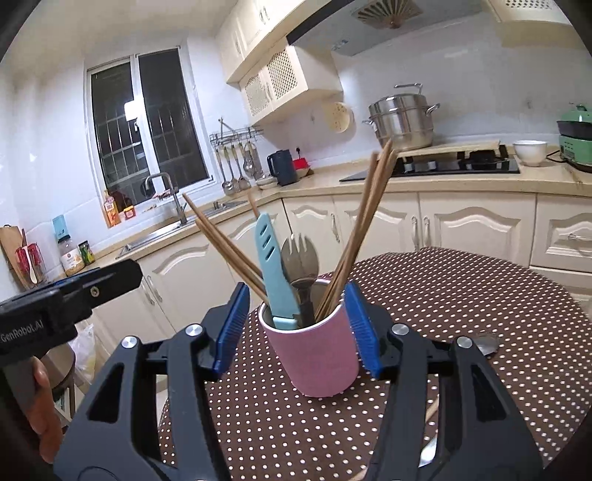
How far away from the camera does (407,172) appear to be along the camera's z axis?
77.1cm

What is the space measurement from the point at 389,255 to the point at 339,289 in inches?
12.02

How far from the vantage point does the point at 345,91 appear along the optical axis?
1312mm

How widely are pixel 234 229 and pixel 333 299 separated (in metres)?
1.04

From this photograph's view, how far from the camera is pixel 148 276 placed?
2.962 feet

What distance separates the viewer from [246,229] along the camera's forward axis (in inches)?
47.55

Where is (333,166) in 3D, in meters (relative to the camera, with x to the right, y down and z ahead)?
(0.269, -0.462, 1.658)

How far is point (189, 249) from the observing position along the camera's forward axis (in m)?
1.03

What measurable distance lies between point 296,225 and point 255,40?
1.28 metres

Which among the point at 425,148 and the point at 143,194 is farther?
the point at 143,194

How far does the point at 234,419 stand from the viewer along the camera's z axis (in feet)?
0.59

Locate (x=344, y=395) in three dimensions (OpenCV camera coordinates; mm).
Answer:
(50, 176, 189)

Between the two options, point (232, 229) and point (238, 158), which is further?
point (238, 158)

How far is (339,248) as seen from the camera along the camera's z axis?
1092 mm

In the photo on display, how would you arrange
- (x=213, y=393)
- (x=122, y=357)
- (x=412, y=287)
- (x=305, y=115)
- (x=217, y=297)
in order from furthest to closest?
(x=305, y=115), (x=217, y=297), (x=412, y=287), (x=213, y=393), (x=122, y=357)

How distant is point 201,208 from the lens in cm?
156.3

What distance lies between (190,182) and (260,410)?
172.7 centimetres

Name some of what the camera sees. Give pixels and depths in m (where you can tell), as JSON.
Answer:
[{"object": "pink cup", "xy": [315, 355], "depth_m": 0.173}, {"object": "wooden stick", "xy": [431, 409]}, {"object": "light blue sheathed knife", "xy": [276, 274], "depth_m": 0.208}, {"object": "polka-dot table", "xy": [463, 315], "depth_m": 0.225}, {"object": "metal spork", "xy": [300, 263], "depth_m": 0.206}, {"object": "metal utensil", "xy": [485, 342]}]
